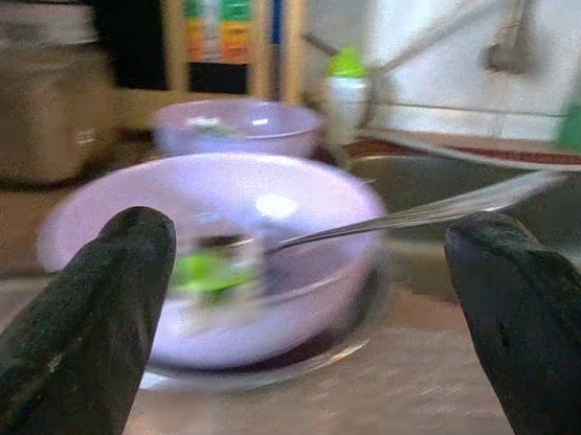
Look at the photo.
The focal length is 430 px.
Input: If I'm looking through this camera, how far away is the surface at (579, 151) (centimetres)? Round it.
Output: 56 cm.
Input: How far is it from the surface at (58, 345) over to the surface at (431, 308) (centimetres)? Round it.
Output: I'd say 22 cm.
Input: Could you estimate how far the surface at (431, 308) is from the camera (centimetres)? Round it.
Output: Around 25 cm.
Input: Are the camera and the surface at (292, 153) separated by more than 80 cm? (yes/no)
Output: no
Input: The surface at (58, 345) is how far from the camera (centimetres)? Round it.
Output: Around 6 cm.
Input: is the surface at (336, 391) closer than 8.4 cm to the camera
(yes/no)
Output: no
